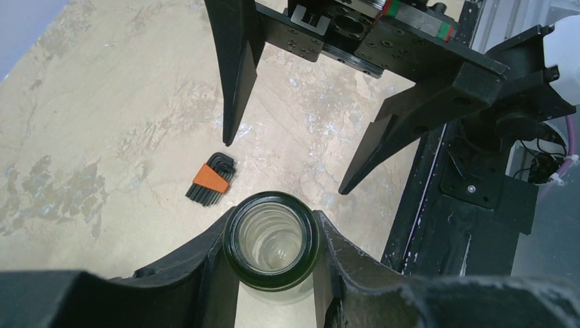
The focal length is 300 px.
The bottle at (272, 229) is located 15 mm from the end effector's fingertips.
